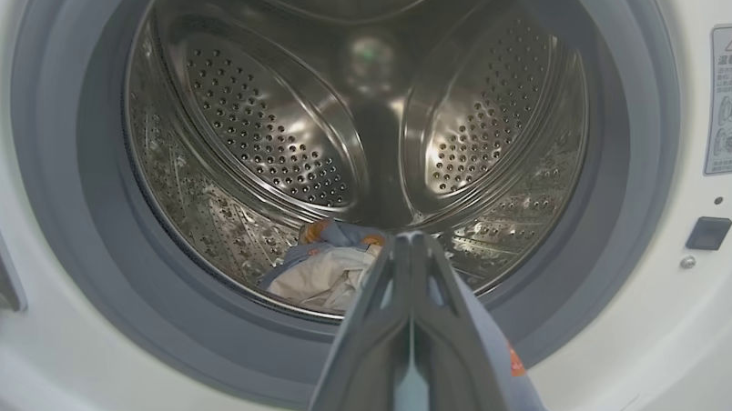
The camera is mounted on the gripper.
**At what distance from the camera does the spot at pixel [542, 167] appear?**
52.1 cm

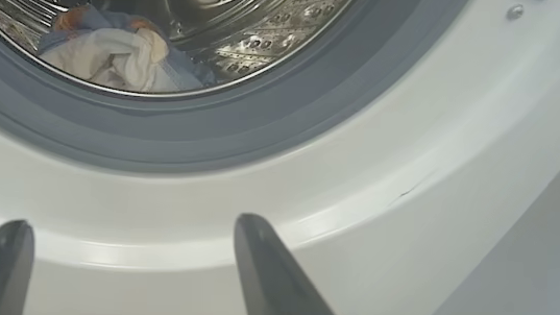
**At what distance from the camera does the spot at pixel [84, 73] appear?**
42.3 cm

